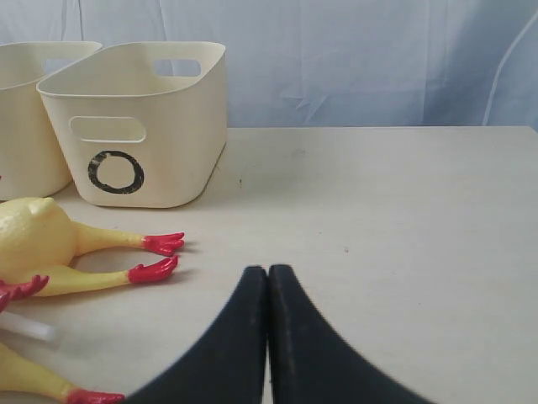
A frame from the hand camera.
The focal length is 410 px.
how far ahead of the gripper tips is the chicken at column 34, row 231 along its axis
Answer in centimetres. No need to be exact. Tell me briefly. Close to 22 centimeters.
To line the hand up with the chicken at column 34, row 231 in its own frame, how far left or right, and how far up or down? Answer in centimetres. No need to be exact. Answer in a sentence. Go 20 centimeters left and 9 centimeters down.
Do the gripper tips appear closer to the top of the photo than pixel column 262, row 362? Yes.
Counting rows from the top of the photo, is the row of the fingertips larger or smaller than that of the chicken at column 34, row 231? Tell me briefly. The row number is larger for the fingertips.
